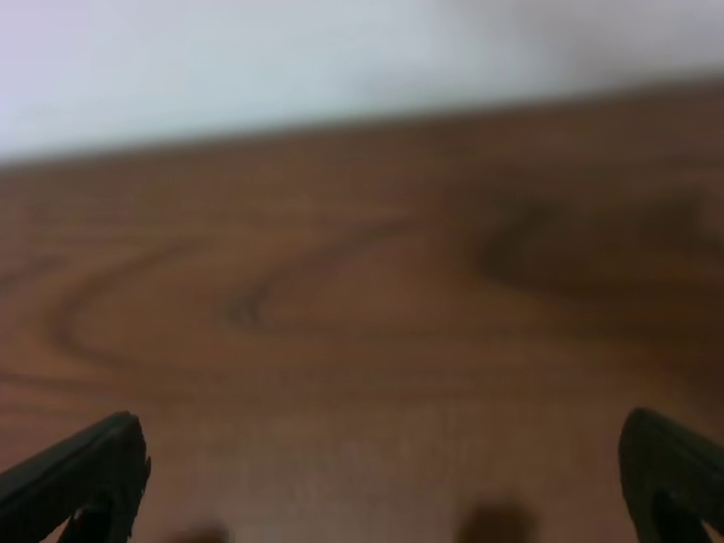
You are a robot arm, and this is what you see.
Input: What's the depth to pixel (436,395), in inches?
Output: Pixel (436,395) lies at roughly 9.2 inches from the camera.
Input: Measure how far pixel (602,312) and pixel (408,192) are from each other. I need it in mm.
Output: Straight-line distance, pixel (602,312) to pixel (408,192): 116 millimetres.
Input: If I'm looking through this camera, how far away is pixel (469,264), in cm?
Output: The camera sees pixel (469,264) at a depth of 25.0 centimetres.
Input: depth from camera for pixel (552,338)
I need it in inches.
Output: Looking through the camera, pixel (552,338) is about 9.2 inches away.
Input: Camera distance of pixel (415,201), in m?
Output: The distance between the lens and pixel (415,201) is 0.265 metres.
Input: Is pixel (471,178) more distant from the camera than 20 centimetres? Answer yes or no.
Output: Yes.
